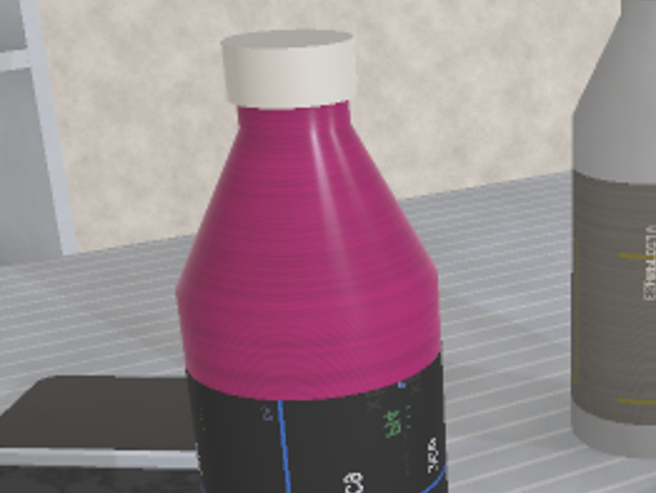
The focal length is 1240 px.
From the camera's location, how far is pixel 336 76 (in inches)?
11.31

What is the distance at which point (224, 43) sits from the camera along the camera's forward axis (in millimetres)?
291

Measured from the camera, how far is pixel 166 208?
289.4 centimetres

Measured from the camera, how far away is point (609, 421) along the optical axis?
0.486m

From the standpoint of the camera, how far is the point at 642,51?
45.1 centimetres

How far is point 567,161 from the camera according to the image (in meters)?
2.746

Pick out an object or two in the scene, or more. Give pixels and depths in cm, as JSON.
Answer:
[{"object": "bottle", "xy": [319, 429], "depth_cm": 28.9}]
